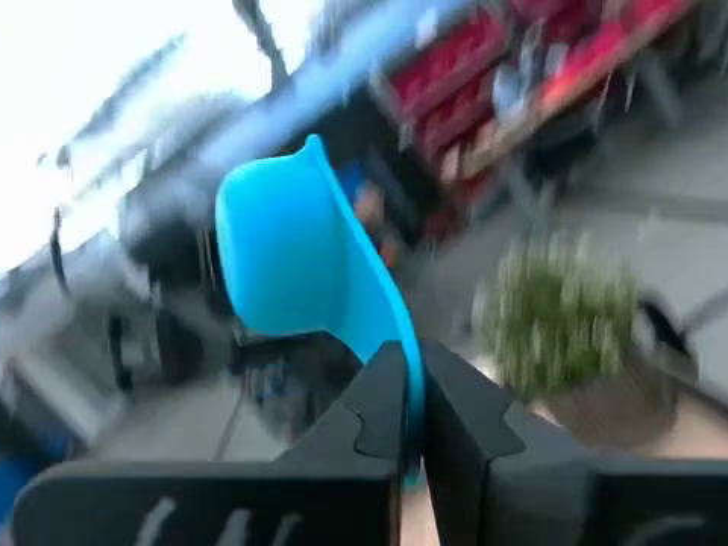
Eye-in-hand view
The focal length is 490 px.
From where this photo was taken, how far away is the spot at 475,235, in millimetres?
Roughly 4257 mm.
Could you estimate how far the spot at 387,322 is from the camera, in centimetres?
I'd estimate 12.0 cm.
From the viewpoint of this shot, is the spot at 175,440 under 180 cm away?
No
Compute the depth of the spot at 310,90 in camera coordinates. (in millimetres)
Around 3666 mm.
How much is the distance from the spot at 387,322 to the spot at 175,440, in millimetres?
roughly 4813 mm
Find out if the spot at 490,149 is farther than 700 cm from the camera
No
